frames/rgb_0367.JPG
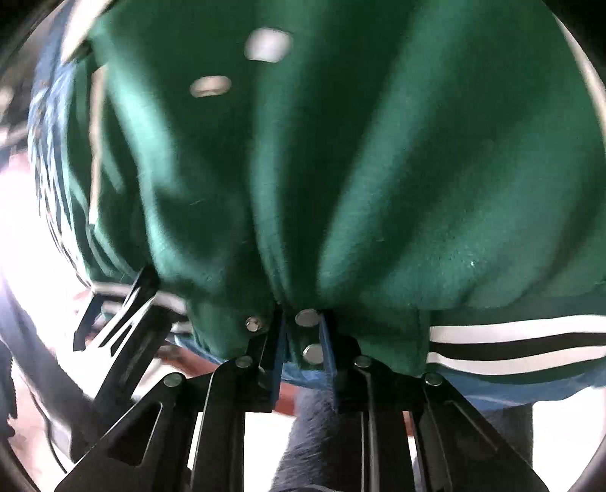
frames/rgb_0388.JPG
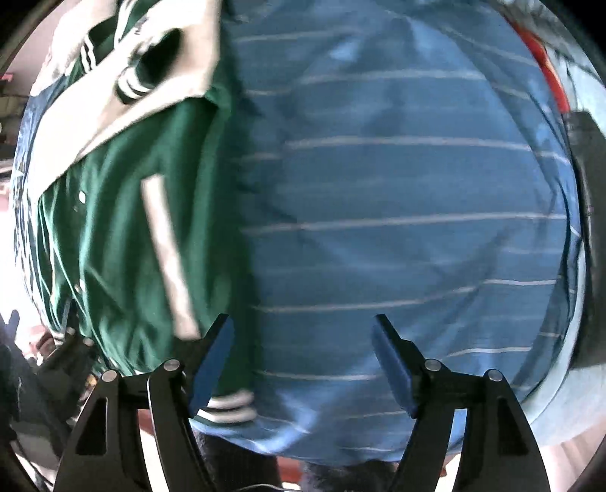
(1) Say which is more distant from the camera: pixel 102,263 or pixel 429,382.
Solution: pixel 102,263
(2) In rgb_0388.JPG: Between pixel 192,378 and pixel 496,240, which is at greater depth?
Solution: pixel 496,240
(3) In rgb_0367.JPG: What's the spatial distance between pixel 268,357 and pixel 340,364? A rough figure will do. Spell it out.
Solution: one inch
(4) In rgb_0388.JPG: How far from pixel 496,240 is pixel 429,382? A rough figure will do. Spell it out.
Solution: nine inches
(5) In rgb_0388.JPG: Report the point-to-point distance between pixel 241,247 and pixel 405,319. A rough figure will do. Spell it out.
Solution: eight inches
